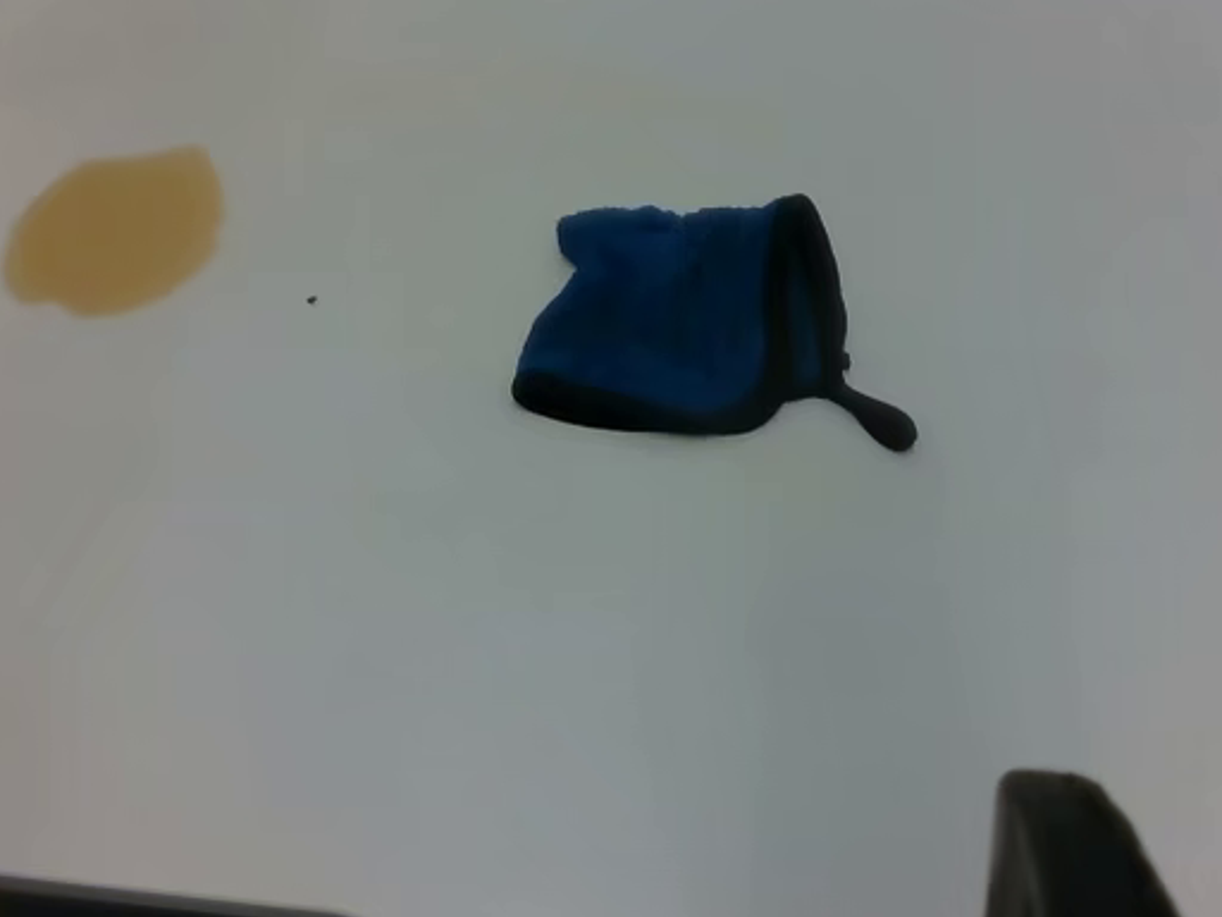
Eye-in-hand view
If I push the tea stain from its right side, will it move toward the centre or away from the centre of the photo? Answer in JSON.
=> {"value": "away from the centre"}
Suppose the image is rotated so its right edge becomes the top edge. Would the blue rag be below or above the tea stain? Answer in JSON.
=> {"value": "above"}
